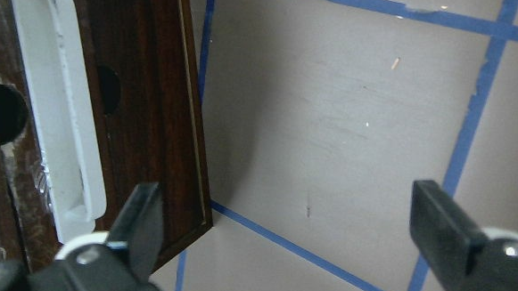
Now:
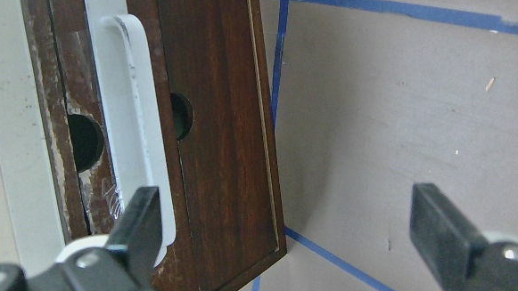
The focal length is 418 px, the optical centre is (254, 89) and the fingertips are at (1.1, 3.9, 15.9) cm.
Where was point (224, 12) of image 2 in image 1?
out of view
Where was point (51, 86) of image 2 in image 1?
out of view
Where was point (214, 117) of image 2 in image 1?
[142, 92]
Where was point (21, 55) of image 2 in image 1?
out of view
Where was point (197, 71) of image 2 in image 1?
[125, 45]
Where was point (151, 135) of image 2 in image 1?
[80, 106]
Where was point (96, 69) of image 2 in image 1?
[19, 37]
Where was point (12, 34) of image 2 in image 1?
out of view
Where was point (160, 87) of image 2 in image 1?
[87, 59]
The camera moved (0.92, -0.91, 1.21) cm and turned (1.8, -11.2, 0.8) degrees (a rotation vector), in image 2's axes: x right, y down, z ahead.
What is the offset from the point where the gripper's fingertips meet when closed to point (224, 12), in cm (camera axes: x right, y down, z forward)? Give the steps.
Match in image 1: out of view, so can't triangulate
Depth by eye ≈ 36.0 cm
Right of the camera = (x − centre x) × depth ÷ focal length = (224 − 254) × 36.0 ÷ 418 = -2.6 cm
Down from the camera = (y − centre y) × depth ÷ focal length = (12 − 89) × 36.0 ÷ 418 = -6.6 cm
From the fingertips = (right, down, depth) − fingertips = (-2.6, -6.6, 36.0) − (1.1, 3.9, 15.9) = (-3.7, -10.5, 20.1) cm
Would the fingertips close on that exact spot? no
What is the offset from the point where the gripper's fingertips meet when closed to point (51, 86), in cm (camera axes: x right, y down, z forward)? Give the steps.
Match in image 1: out of view, so can't triangulate
Depth by eye ≈ 25.5 cm
Right of the camera = (x − centre x) × depth ÷ focal length = (51 − 254) × 25.5 ÷ 418 = -12.4 cm
Down from the camera = (y − centre y) × depth ÷ focal length = (86 − 89) × 25.5 ÷ 418 = -0.2 cm
From the fingertips = (right, down, depth) − fingertips = (-12.4, -0.2, 25.5) − (1.1, 3.9, 15.9) = (-13.5, -4.1, 9.6) cm
Would the fingertips close on that exact spot? no
